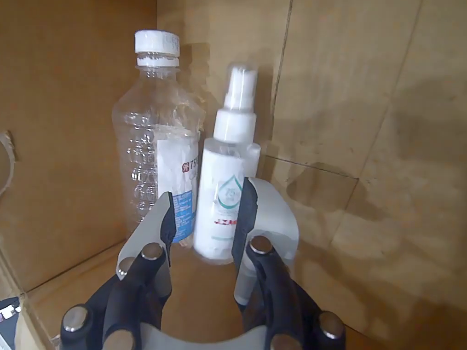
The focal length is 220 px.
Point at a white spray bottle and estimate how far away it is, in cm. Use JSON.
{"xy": [231, 154], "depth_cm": 13.8}
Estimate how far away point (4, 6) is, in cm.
10.9
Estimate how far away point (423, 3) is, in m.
0.083
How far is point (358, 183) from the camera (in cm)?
12.8
